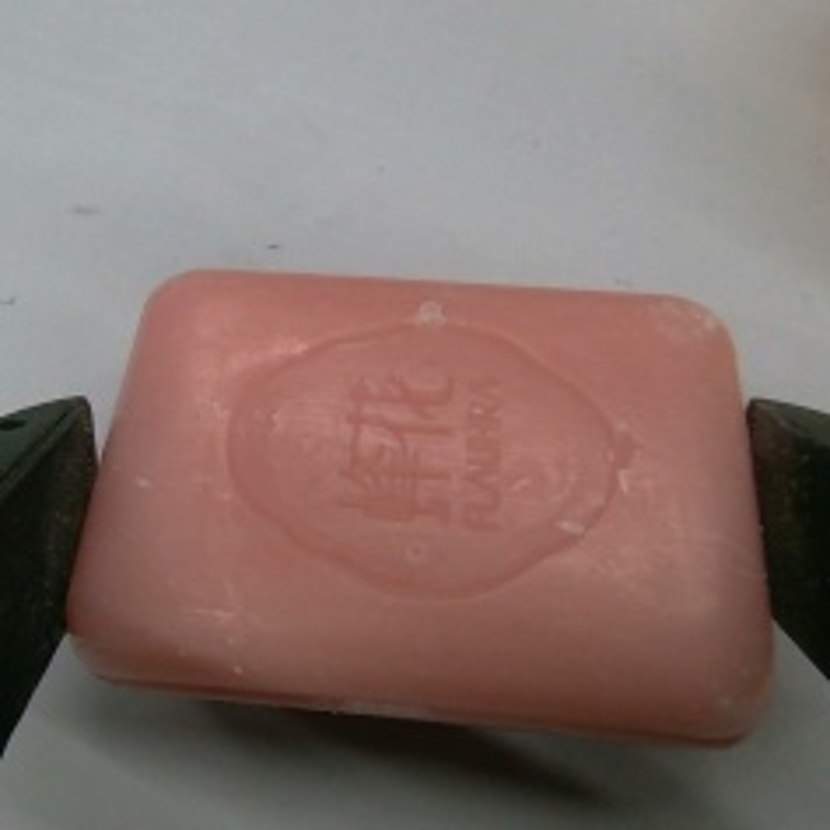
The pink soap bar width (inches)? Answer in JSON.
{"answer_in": 2.6}

